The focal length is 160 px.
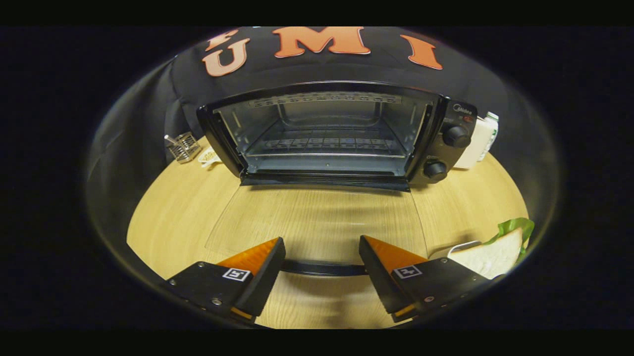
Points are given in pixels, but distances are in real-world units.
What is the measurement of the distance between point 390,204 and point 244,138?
0.966 feet

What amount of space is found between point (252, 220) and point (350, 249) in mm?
174

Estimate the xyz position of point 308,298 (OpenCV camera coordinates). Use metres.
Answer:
(-0.017, 0.171, 0.161)

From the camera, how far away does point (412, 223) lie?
0.22 metres

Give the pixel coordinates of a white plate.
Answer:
(457, 247)

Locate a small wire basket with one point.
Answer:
(182, 147)

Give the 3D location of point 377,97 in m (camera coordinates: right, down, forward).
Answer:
(0.063, -0.112, 0.150)

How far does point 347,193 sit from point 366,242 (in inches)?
5.84

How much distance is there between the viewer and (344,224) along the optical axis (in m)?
0.24

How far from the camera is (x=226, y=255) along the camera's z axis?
21.6cm

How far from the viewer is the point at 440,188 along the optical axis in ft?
0.82

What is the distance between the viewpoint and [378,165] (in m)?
0.28

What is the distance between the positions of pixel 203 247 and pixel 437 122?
1.428ft

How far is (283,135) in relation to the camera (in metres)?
0.39

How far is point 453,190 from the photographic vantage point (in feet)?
0.79

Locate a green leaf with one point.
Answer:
(526, 225)

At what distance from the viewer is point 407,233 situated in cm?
20.7

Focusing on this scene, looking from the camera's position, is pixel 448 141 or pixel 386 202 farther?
pixel 386 202

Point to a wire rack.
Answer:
[327, 144]

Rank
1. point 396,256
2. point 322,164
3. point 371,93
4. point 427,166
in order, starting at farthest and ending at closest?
point 322,164 → point 427,166 → point 371,93 → point 396,256

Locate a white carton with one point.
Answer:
[483, 138]

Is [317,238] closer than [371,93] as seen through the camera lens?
No
